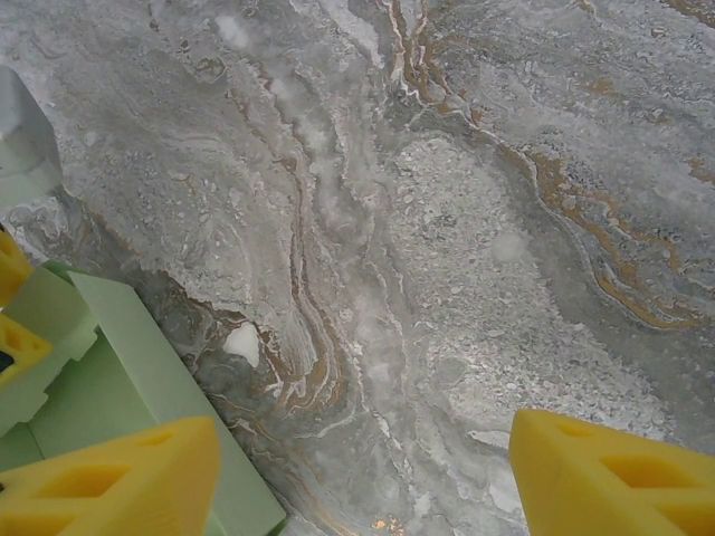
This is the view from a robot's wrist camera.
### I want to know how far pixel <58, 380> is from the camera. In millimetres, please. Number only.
236

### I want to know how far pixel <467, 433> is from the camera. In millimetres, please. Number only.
166

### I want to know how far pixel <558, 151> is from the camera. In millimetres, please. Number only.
175

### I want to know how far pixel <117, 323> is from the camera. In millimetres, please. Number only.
202

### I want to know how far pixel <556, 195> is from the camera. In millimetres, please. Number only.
172

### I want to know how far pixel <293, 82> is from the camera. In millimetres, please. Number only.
228

